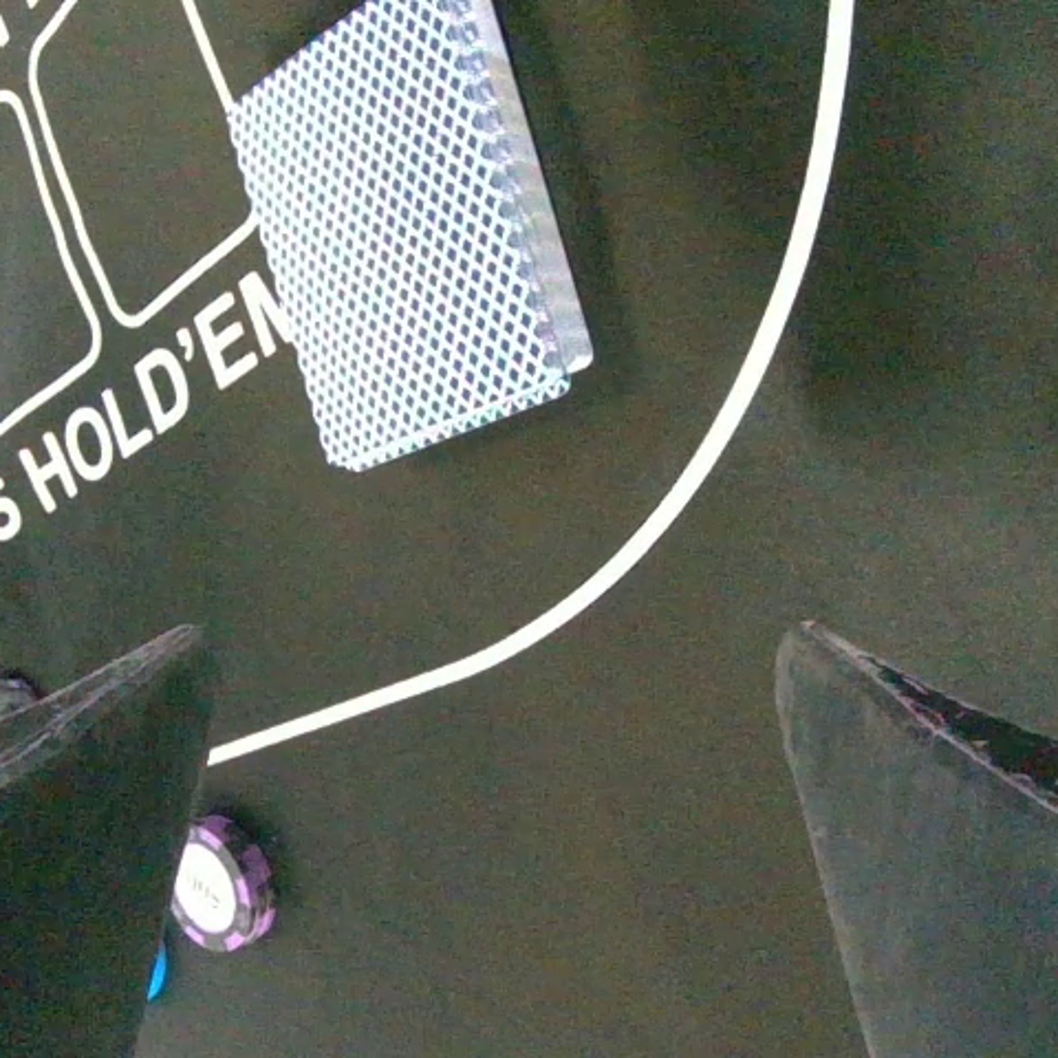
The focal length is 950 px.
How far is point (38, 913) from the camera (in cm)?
9.3
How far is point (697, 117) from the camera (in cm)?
18.0
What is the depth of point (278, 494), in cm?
25.5
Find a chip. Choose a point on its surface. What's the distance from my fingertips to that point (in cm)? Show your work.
Where the fingertips would meet: at (492, 644), depth ≈ 14.9 cm
Chip: at (219, 893), depth ≈ 27.7 cm
Forward = object depth − fingertip depth = 27.7 − 14.9 = 12.8 cm
Right of the fingertips ≈ -8.1 cm
Down from the fingertips ≈ 8.9 cm
Straight-line distance = √(forward² + right² + down²) = √(12.8² + (-8.1)² + 8.9²) = 17.6 cm
